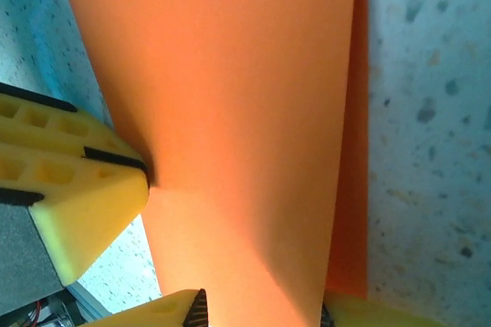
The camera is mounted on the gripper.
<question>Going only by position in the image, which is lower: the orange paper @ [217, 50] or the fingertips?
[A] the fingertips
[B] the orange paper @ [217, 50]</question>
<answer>A</answer>
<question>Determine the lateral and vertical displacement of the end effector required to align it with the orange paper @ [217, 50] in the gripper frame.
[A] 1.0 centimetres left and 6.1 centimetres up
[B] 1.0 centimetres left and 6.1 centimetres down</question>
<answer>A</answer>
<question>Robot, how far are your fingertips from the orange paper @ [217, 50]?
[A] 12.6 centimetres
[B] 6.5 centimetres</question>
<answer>B</answer>
